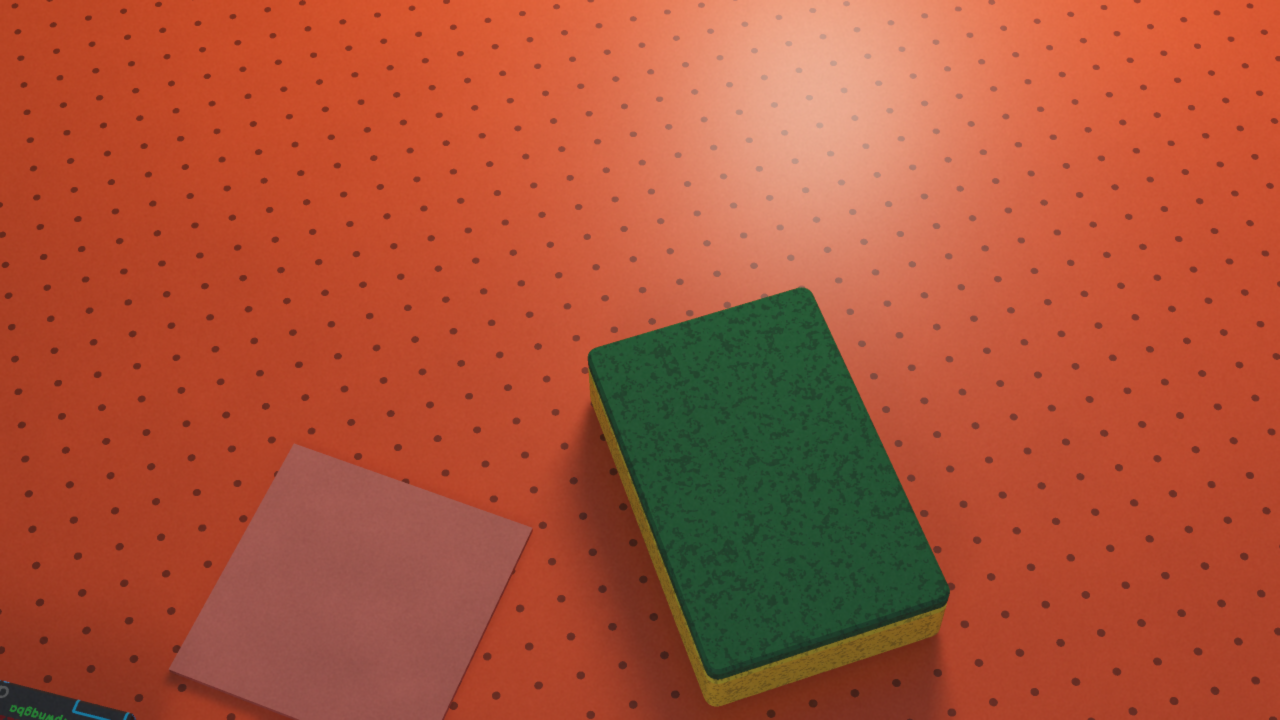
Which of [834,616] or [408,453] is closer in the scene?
[834,616]

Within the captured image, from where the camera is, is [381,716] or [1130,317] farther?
[1130,317]

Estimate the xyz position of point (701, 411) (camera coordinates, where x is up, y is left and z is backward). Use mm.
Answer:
(-15, -18, -582)

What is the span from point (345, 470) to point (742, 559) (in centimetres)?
12.7

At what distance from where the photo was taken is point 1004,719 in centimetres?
55.9

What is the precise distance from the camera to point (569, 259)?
643 mm

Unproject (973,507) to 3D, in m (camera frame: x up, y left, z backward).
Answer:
(-0.044, -0.099, -0.594)

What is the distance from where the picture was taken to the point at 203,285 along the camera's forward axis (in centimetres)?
64.0

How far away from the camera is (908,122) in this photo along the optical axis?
26.39 inches

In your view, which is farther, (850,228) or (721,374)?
(850,228)

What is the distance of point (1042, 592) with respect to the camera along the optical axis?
0.580m

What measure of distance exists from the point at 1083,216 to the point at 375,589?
0.258 m

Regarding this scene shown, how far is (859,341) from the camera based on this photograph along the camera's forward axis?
62.5cm

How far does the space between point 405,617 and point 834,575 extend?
0.125 m

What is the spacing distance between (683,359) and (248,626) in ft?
0.487

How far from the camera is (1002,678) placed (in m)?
0.566

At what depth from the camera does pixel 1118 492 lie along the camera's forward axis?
59.6 cm
